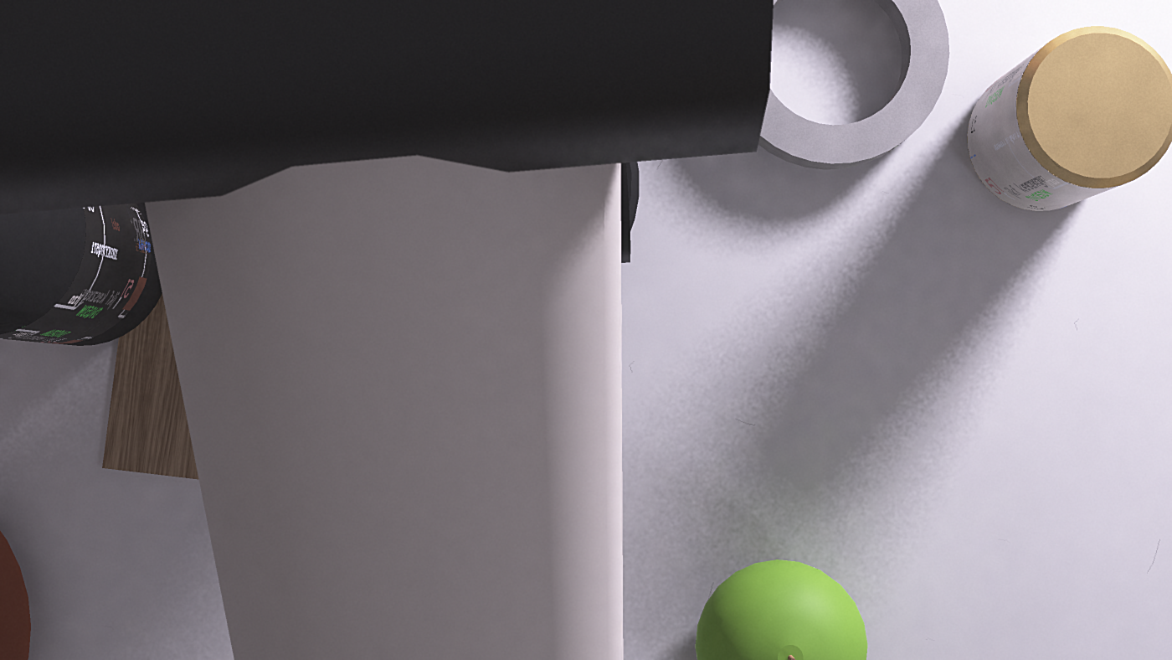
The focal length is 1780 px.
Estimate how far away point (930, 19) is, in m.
0.891
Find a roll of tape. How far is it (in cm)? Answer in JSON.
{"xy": [887, 123], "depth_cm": 88.9}
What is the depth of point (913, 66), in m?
0.891
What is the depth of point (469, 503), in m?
0.287
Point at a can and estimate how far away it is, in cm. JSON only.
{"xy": [1073, 120], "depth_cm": 80.4}
